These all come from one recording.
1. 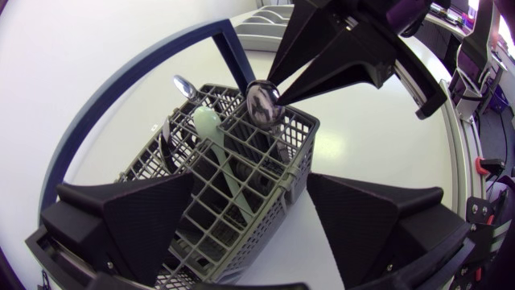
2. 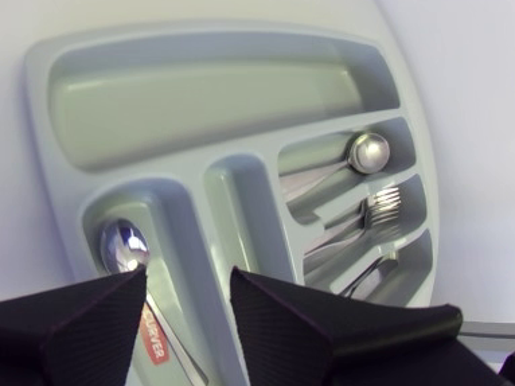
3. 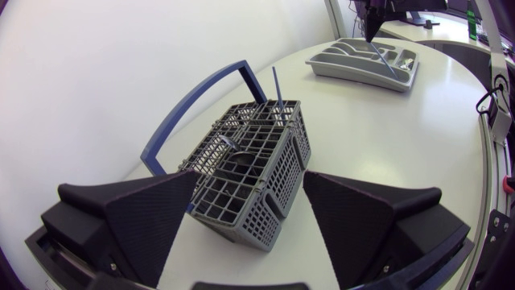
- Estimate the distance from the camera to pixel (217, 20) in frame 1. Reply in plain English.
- Roughly 10.6 centimetres.
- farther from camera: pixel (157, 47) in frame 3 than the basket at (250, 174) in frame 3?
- Yes.
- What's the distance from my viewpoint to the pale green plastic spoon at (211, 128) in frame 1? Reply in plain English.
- Close to 15.1 centimetres.
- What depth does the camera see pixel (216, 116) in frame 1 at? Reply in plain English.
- It's about 15.6 centimetres away.
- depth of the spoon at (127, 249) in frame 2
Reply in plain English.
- The camera is 14.9 centimetres from the spoon at (127, 249) in frame 2.
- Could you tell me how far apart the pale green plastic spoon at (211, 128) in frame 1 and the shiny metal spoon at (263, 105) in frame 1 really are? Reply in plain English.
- It's about 4.9 centimetres.
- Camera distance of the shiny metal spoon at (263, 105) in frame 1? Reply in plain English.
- About 13.6 centimetres from the camera.
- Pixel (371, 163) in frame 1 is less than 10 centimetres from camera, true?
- No.
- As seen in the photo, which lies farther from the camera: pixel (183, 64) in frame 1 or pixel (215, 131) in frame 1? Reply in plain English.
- Pixel (183, 64) in frame 1, I'd say.
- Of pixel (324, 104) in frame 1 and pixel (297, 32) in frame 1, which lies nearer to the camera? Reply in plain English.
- Pixel (297, 32) in frame 1 is nearer.
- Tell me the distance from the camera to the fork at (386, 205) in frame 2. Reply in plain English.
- The depth is 33.3 centimetres.
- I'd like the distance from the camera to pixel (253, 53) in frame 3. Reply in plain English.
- Maybe 80.6 centimetres.
